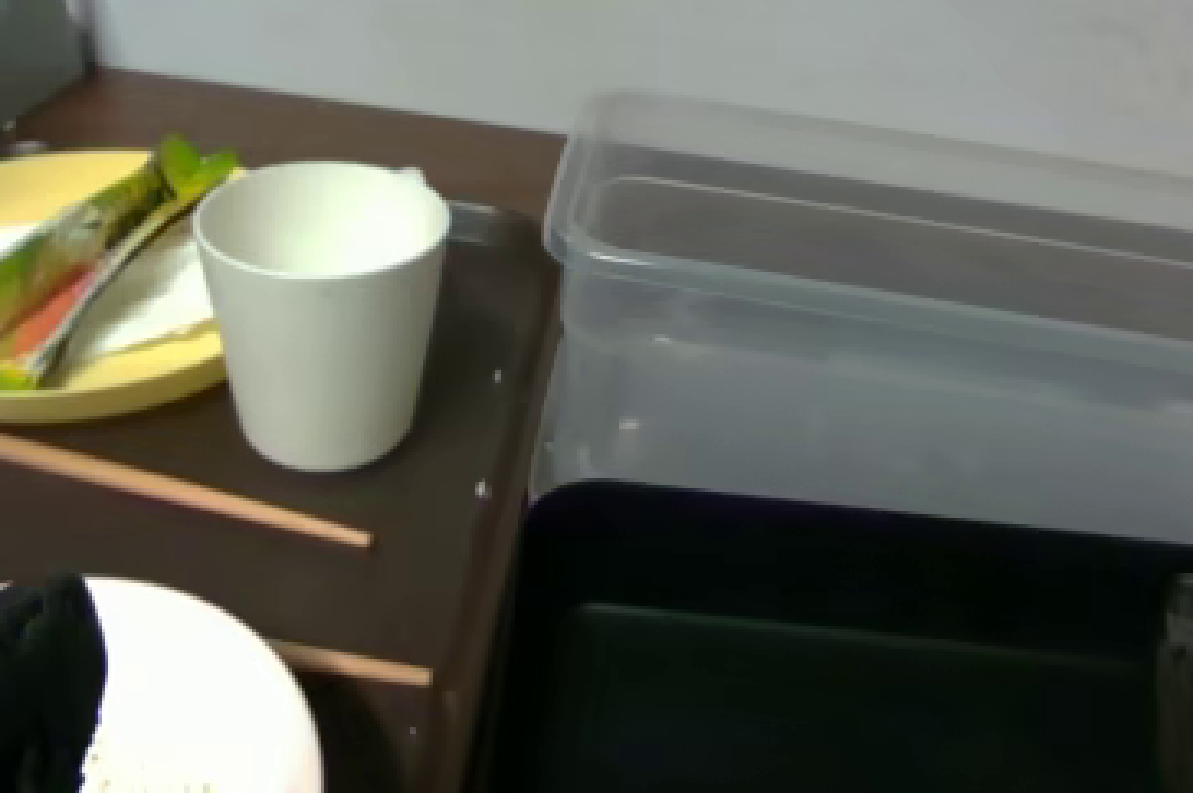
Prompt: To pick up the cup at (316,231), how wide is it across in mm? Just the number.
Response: 63

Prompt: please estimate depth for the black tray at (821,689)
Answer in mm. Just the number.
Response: 300

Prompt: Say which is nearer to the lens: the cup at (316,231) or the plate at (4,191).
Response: cup

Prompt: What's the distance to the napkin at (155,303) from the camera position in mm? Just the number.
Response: 411

